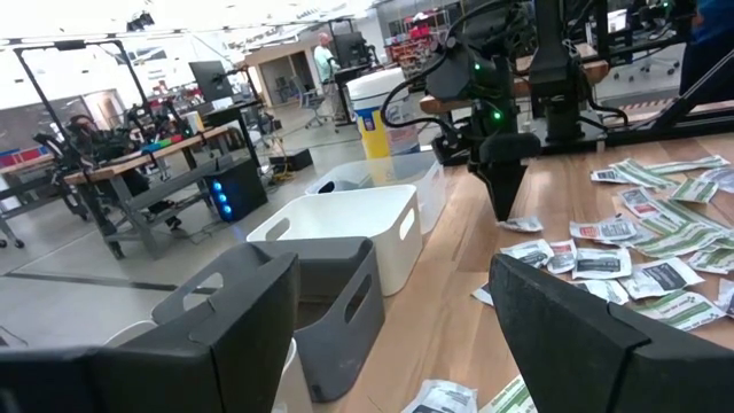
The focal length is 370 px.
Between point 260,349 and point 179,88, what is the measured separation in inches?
222.03

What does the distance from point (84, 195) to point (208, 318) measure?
3.911m

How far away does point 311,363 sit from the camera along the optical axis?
0.919 feet

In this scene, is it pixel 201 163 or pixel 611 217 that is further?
pixel 201 163

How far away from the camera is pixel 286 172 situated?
4509 millimetres

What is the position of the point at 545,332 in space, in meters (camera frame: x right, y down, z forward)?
(0.038, 0.027, 0.080)

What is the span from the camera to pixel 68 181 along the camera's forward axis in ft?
10.208

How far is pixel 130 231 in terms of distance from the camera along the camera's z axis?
322.1 cm

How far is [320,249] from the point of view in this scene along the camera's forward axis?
40.5 centimetres

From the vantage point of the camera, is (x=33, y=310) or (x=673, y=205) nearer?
(x=673, y=205)

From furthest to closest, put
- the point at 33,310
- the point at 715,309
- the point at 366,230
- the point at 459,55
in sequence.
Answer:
the point at 33,310 > the point at 366,230 > the point at 459,55 > the point at 715,309

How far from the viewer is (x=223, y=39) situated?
5090 millimetres

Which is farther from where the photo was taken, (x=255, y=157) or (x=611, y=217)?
(x=255, y=157)

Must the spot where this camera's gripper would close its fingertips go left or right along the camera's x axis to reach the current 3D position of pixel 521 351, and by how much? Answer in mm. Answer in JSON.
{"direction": "right", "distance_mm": 27}

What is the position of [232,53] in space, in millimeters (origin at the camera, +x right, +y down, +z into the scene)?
(-1913, -2188, 5160)

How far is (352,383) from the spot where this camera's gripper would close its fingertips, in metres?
0.242

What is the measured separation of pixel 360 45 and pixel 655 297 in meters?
5.438

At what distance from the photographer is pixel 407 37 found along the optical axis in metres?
5.166

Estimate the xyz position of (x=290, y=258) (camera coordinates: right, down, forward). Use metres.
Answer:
(-0.021, 0.013, 0.098)

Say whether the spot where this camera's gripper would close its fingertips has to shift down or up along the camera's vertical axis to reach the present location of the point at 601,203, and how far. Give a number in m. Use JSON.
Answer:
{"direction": "up", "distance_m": 0.027}

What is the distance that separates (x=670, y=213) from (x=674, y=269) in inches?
4.46

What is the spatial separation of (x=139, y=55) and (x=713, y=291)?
5.769 metres

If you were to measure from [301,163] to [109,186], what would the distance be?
202.7 centimetres

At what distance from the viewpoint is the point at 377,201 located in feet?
1.662

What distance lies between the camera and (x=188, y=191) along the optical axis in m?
3.805

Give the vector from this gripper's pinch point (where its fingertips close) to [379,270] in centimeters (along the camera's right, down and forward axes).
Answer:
(0.0, 4.4, 27.9)

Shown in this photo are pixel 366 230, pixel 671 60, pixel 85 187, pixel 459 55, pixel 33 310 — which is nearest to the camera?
pixel 459 55
